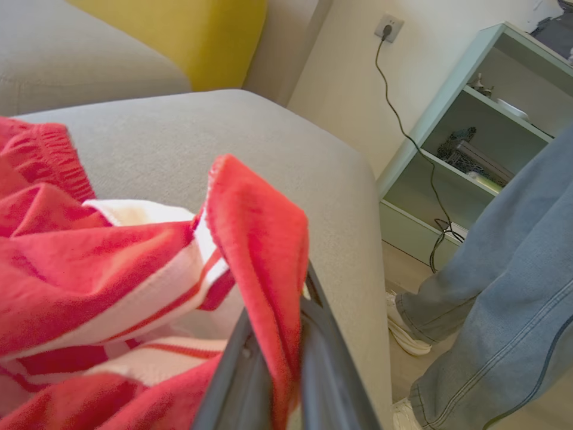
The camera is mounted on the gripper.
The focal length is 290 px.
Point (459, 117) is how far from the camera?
111.5 cm.

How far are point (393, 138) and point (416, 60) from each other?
31.3 cm.

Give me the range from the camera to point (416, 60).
115.3 cm.

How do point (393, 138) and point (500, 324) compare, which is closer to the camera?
Point (500, 324).

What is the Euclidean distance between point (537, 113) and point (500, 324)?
97.1 cm.

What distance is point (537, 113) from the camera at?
105.6 cm.

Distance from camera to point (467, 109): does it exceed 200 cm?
No.

